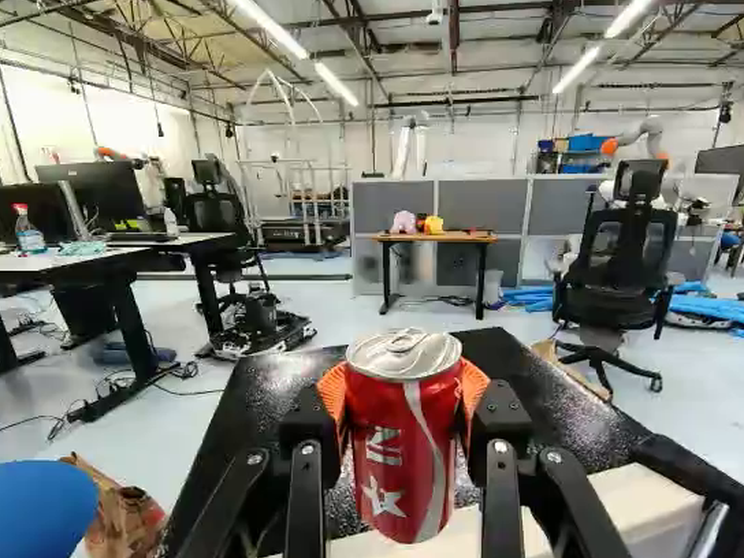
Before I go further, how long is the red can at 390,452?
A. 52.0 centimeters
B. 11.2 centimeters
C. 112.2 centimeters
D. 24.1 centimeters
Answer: B
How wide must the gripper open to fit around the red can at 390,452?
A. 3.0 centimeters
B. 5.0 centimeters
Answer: B
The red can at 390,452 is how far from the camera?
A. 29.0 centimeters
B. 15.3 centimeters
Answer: B
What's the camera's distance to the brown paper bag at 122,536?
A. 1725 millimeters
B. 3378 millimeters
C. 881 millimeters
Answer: C
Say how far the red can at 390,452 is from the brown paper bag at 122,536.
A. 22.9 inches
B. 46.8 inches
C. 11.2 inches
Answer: B
